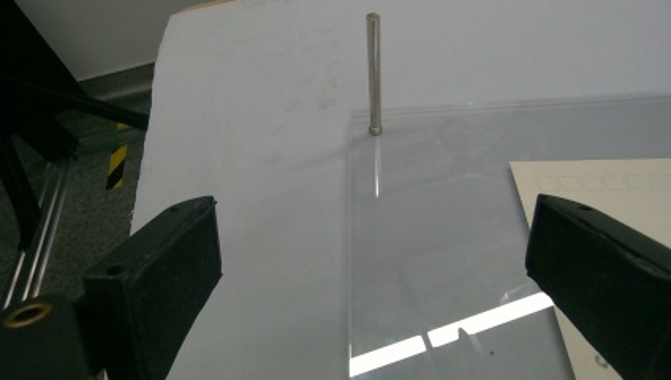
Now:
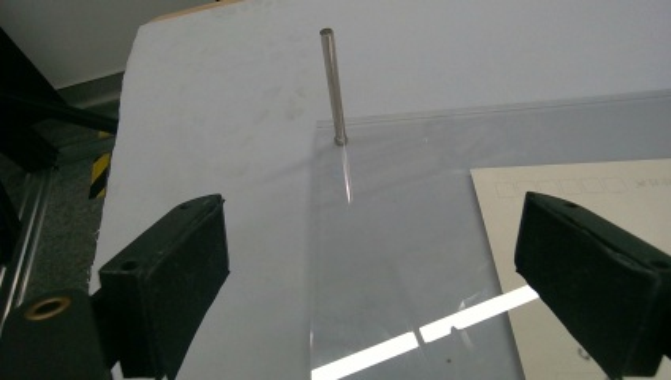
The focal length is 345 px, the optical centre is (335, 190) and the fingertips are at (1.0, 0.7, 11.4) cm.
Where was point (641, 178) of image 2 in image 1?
out of view
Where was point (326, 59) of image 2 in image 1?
[370, 43]
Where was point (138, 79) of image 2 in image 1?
[169, 68]
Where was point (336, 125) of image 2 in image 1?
[372, 114]
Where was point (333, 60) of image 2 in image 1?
[376, 45]
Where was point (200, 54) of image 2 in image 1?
[231, 44]
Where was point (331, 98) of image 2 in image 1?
[370, 86]
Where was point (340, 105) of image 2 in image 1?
[379, 93]
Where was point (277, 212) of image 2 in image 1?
[311, 201]
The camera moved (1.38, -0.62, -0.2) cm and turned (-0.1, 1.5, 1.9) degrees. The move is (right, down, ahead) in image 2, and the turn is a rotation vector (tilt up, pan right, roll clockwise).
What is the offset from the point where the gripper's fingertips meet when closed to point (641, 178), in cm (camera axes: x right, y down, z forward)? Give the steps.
Match in image 1: out of view, so can't triangulate
Estimated depth: about 16.8 cm
Right of the camera: about 15.1 cm
Down from the camera: about -0.6 cm
Offset = (right, down, depth) - fingertips = (15.1, -0.6, 16.8) - (1.0, 0.7, 11.4) = (14.1, -1.3, 5.4) cm
Would closing now pinch that exact spot? no
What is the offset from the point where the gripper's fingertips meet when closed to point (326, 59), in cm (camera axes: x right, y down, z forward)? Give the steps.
Match in image 1: (370, 43)
Lens distortion: small
With the camera's turn undone = (370, 43) rotated by (0.1, -1.5, -1.9) degrees = (356, 42)
Disparity in x = 356 - 326 = 30 px
Pixels from centre = 356 - 335 = 21 px
Depth = (focal length * move right - pixels from centre * move ahead) / disparity = (345 * 1.38 - 21 * (-0.2)) / 30 = (476.1 - (-4.2)) / 30 = 480.3 / 30 = 16.0 cm
Right of the camera = (x - centre x) * depth / focal length = (326 - 335) * 16.0 / 345 = -0.4 cm
Down from the camera = (y - centre y) * depth / focal length = (59 - 190) * 16.0 / 345 = -6.1 cm
Offset = (right, down, depth) - fingertips = (-0.4, -6.1, 16.0) - (1.0, 0.7, 11.4) = (-1.4, -6.8, 4.6) cm
Would closing now pinch that exact spot? no
